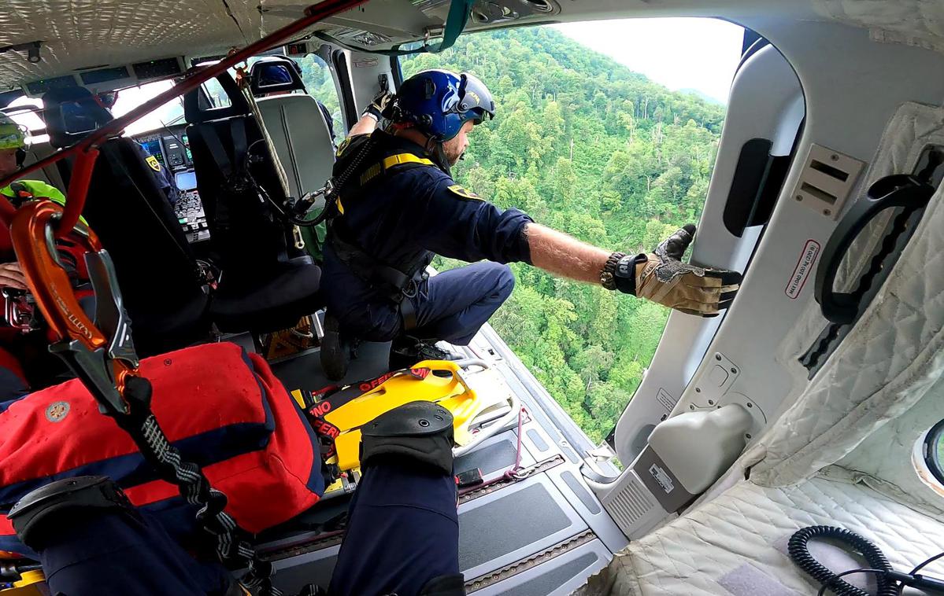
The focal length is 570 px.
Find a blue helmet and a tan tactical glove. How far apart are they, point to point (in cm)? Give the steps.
Blue helmet: pixel (442, 103), depth ≈ 150.9 cm
Tan tactical glove: pixel (677, 278), depth ≈ 97.4 cm
Offset in the image plane ≈ 65.0 cm
Depth offset = 150.9 - 97.4 = 53.5 cm
Total distance = sqrt(offset in the image plane^2 + depth offset^2) = sqrt(65.0^2 + 53.5^2) = 84.2 cm
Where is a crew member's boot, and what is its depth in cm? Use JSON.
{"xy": [335, 350], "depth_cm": 185.4}
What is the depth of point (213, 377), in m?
1.080
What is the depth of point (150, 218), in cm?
171.1
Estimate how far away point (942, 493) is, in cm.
74.2
